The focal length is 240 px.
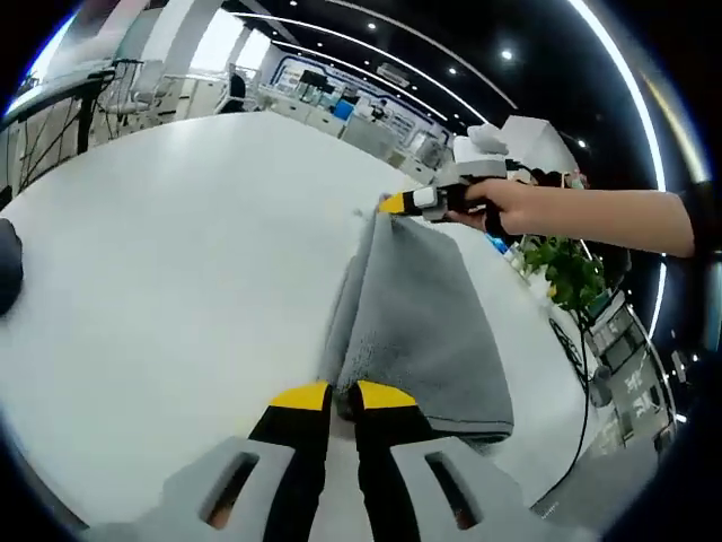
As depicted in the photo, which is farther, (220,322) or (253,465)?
(220,322)

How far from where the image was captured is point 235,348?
12.6 centimetres

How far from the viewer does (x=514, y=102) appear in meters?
2.571

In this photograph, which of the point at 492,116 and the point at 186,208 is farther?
the point at 492,116

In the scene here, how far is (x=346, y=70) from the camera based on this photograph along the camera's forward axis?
434.3cm

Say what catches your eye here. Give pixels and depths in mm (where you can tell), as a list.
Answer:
- white bench (169, 294): 123 mm
- leafy plant (564, 271)

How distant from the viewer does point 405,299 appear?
20.3 cm

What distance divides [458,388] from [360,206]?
1.056 feet

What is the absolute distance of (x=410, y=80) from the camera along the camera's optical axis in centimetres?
423.1

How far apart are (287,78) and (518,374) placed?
7.034 m

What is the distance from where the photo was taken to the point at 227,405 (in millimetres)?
99

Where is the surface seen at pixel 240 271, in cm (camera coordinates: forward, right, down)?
(16.9, -8.5, -0.2)

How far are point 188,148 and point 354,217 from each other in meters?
0.291

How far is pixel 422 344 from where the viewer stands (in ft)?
0.550

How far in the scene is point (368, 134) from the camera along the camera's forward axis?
7.182ft

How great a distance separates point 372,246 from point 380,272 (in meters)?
0.040

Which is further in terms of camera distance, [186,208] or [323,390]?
[186,208]

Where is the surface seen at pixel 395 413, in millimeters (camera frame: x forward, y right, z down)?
(75, 16, 50)
